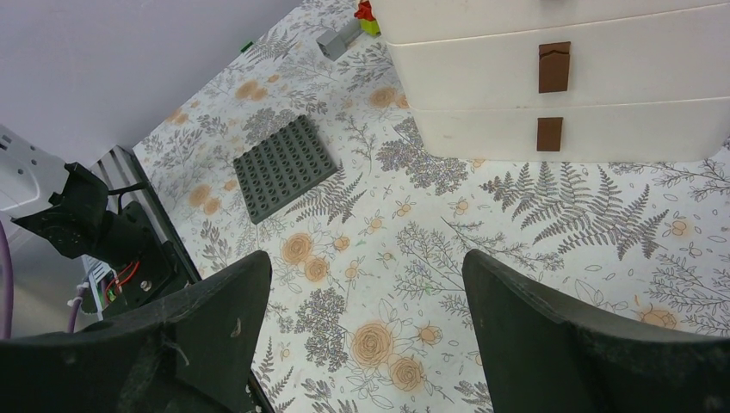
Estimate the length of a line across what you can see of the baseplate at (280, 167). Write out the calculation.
True size ≈ 12.5 cm
Edges: (243, 193), (320, 141)
Size in the image = √((320 - 243)² + (193 - 141)²) = 93 px
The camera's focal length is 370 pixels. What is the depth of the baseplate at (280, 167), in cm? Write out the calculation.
Depth = focal length × true size / size in the image = 370 × 12.5 / 93 = 49.7 cm
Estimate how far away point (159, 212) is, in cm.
56.8
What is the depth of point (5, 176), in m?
0.36
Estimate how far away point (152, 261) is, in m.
0.49
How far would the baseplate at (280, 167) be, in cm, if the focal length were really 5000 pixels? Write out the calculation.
Depth = focal length × true size / size in the image = 5000 × 12.5 / 93 = 672.0 cm
